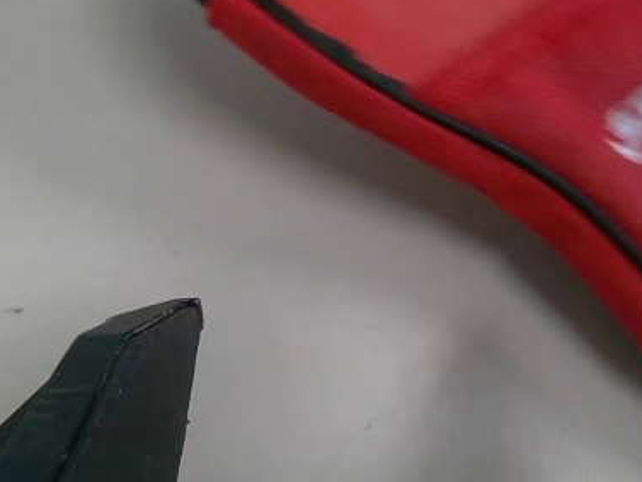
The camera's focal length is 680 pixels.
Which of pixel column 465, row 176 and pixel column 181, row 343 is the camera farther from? Pixel column 465, row 176
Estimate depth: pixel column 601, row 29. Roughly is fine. ~145 mm
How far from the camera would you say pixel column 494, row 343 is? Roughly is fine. ~147 mm
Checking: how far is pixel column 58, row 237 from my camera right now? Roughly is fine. ~156 mm
